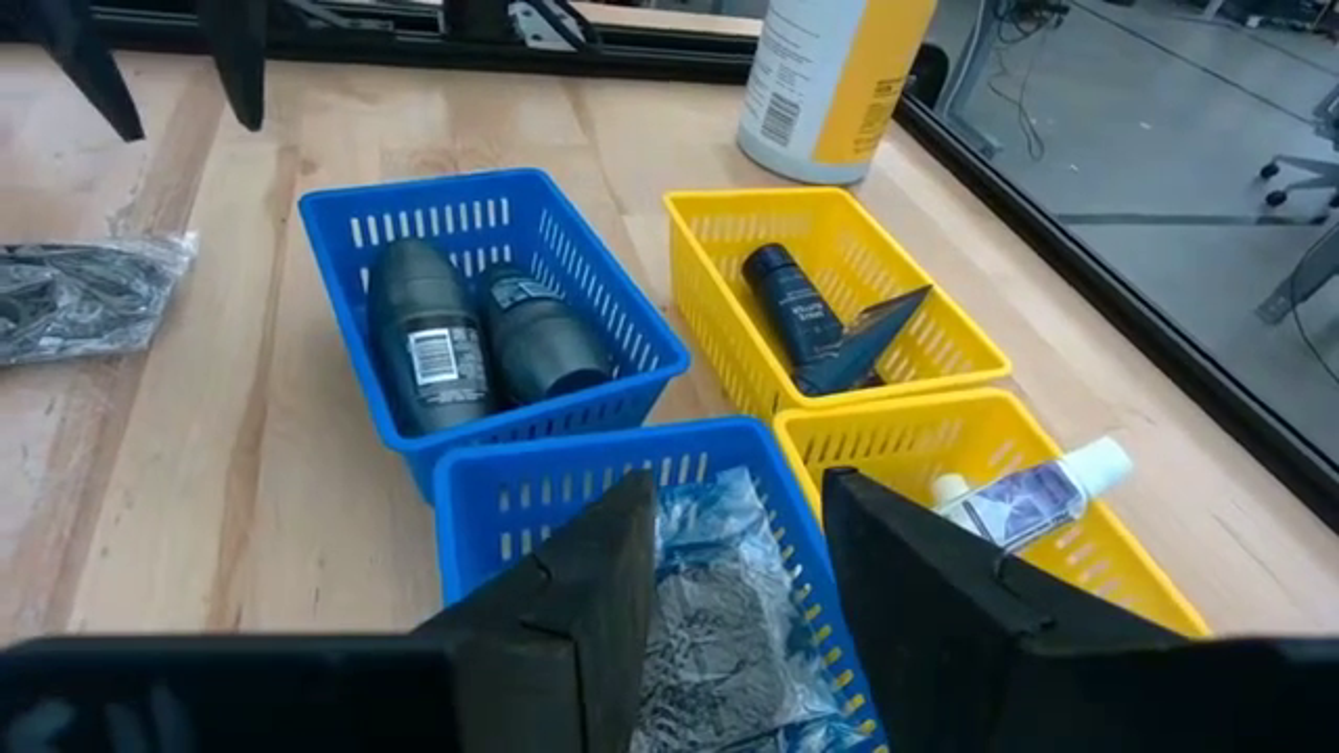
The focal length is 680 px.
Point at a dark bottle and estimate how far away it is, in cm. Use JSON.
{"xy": [551, 354], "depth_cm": 26.8}
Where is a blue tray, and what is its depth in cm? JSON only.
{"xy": [498, 216], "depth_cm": 33.5}
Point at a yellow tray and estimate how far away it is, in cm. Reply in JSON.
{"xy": [909, 440], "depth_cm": 27.8}
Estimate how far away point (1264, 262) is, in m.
2.461
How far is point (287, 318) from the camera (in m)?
0.315
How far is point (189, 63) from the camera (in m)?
0.463
